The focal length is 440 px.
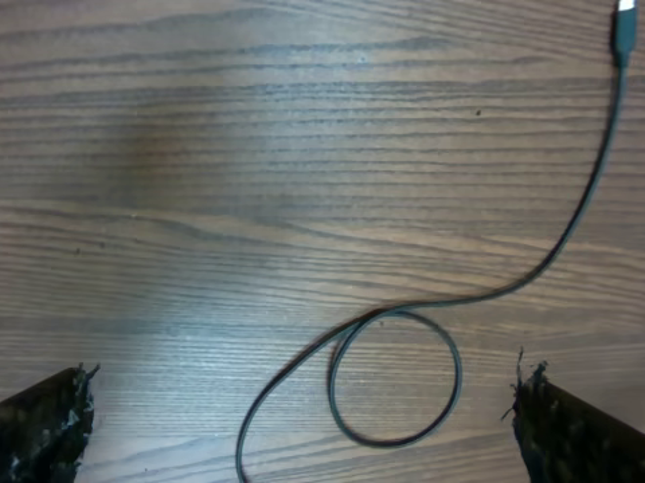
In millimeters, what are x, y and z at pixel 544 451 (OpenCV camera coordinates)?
(43, 41, 86)

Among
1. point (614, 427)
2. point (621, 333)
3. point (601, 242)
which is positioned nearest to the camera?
point (614, 427)

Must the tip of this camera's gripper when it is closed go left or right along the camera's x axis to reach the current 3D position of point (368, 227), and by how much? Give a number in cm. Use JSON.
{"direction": "right", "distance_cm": 3.4}

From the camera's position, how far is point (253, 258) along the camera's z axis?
10.96 inches

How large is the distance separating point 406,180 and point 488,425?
0.724ft

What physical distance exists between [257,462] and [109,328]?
0.150 metres

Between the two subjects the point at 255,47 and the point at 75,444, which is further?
the point at 255,47

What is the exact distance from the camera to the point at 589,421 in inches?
2.88

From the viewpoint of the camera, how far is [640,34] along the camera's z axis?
287mm

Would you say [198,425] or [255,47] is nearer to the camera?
[255,47]

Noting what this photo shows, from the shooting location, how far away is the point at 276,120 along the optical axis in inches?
10.11

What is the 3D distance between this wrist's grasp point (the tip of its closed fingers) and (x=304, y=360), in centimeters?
21.4

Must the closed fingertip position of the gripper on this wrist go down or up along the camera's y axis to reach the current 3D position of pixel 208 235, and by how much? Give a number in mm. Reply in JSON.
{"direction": "up", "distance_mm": 38}

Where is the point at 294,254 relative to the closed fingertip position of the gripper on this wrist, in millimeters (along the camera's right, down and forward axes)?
(-14, -26, 188)

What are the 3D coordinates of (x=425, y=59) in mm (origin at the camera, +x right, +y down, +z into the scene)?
(62, -110, 264)

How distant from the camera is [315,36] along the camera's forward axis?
0.814 ft

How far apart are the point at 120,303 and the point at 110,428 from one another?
9.4 centimetres

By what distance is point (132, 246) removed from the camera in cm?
26.1

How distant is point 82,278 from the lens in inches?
10.25

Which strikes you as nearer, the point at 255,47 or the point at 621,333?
the point at 255,47

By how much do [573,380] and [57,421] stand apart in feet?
1.281

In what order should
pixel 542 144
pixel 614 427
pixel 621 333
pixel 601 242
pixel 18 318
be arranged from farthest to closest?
pixel 621 333, pixel 601 242, pixel 542 144, pixel 18 318, pixel 614 427

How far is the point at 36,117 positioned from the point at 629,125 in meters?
0.375

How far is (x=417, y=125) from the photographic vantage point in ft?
0.902

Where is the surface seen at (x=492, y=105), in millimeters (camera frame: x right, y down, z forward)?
(108, -87, 281)

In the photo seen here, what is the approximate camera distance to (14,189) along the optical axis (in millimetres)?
239

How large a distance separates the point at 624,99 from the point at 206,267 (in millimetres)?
301
